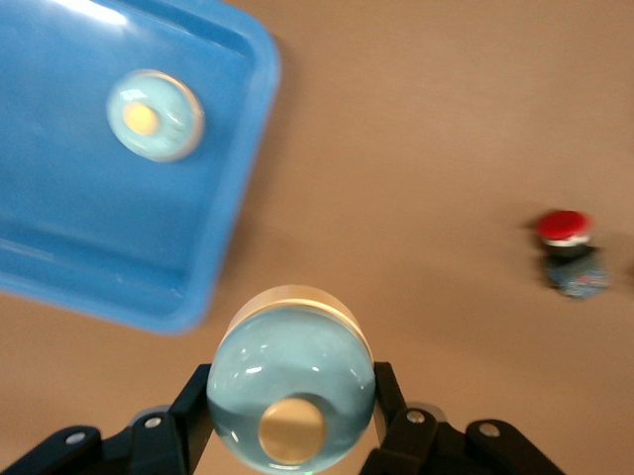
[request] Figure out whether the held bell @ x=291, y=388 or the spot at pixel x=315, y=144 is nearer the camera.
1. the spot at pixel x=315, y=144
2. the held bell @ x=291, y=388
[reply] 2
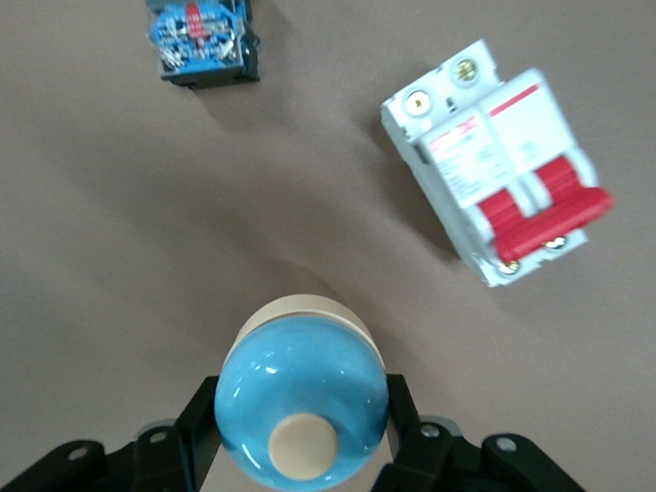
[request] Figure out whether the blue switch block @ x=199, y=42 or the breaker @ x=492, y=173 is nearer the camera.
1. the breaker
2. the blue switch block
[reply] 1
